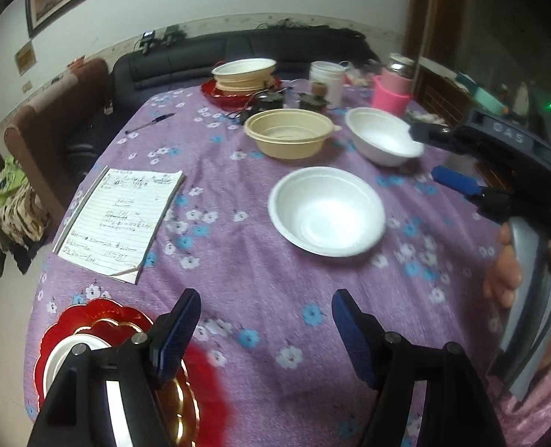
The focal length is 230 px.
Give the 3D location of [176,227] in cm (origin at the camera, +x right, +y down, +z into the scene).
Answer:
(-12.6, 0.4, 27.3)

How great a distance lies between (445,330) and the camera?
0.190 meters

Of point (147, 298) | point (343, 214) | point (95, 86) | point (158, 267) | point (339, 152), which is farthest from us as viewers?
point (95, 86)

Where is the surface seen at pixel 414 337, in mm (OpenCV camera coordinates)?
(151, 120, 191)

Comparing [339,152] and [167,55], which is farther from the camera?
[167,55]

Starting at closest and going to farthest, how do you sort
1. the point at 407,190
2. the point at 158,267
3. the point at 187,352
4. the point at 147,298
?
the point at 187,352 → the point at 147,298 → the point at 158,267 → the point at 407,190

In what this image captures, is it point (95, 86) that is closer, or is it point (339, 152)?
point (339, 152)

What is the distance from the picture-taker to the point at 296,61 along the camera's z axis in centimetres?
115.4

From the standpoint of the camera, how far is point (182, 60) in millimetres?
1038

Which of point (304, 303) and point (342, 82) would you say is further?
point (342, 82)

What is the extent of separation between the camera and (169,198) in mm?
297

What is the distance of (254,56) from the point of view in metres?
1.106

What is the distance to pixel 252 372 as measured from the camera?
0.575 feet

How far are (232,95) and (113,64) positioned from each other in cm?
154.4

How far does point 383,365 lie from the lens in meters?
0.063

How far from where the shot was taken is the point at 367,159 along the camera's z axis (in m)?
0.365

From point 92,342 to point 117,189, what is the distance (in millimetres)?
253

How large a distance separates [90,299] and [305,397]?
10.44 inches

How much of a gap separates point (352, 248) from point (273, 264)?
0.288 ft

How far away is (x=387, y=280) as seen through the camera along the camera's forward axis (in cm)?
23.3

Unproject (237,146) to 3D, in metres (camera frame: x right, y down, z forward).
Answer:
(-0.064, -0.131, 0.372)

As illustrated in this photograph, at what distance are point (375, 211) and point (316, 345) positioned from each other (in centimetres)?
15.9

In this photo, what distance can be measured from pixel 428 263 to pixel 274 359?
0.721ft
